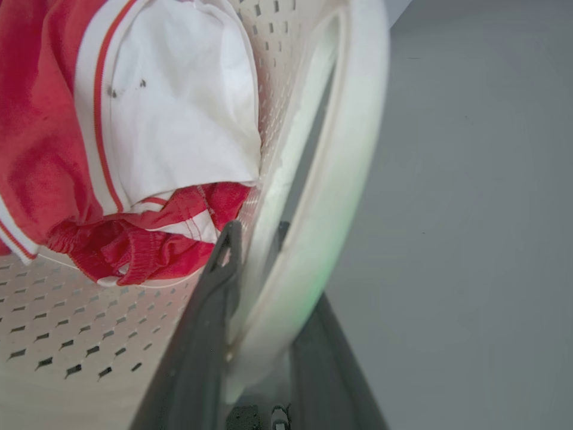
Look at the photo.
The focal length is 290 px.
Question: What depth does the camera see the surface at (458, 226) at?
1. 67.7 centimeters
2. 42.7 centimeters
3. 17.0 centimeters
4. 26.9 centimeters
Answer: 2

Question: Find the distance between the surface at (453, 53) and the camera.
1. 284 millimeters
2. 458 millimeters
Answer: 2

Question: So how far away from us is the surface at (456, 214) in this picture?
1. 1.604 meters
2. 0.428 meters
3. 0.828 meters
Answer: 2

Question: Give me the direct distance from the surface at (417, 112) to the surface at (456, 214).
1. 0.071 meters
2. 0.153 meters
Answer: 2

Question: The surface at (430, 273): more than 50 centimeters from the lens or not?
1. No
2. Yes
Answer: 1

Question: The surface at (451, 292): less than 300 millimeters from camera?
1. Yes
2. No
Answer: 2

